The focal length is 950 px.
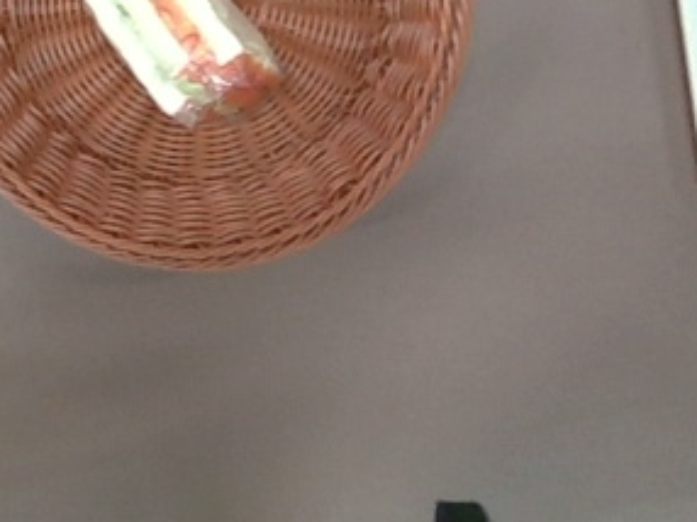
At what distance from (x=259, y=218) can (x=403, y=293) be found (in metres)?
0.119

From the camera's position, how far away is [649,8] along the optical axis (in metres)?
0.565

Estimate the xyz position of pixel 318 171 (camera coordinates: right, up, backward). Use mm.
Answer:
(-19, 52, -546)

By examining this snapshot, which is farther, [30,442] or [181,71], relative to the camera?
[30,442]

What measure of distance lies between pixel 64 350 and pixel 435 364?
9.49 inches

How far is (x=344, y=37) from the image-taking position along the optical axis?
1.757ft

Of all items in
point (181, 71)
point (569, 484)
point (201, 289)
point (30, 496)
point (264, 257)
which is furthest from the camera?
point (569, 484)

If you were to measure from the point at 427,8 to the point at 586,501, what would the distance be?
367mm

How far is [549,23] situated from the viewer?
561 mm

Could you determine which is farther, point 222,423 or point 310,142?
point 222,423

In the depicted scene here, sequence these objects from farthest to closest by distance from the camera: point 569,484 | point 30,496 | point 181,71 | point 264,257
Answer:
point 569,484 > point 30,496 > point 264,257 > point 181,71

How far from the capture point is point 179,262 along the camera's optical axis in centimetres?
52.8

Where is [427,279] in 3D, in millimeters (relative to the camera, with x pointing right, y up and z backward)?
(48, -11, -610)

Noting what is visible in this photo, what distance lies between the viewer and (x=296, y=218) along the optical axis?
538mm

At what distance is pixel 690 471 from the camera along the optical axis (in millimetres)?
684

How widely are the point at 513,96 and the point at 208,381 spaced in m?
0.263

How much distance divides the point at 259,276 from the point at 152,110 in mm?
127

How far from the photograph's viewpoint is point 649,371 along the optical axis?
2.138 ft

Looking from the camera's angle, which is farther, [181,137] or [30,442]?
[30,442]

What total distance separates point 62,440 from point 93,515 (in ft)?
0.205

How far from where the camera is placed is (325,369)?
625mm

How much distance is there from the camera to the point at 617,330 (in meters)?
0.638

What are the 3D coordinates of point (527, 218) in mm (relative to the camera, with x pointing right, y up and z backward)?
(109, 27, -603)
